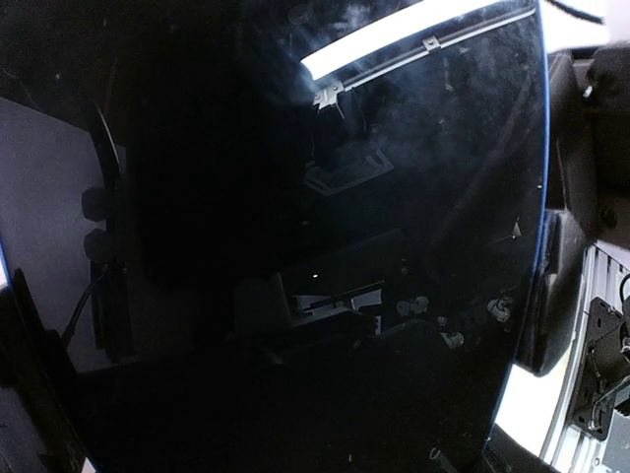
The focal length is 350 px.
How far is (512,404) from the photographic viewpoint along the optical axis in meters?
0.295

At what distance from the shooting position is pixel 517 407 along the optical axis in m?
0.293

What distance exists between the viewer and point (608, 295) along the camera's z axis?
1.284 feet

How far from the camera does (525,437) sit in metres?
0.272

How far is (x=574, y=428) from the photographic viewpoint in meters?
0.270

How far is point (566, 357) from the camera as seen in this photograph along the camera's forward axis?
0.329 meters

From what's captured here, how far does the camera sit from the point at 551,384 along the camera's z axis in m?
0.307

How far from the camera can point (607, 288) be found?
15.71 inches
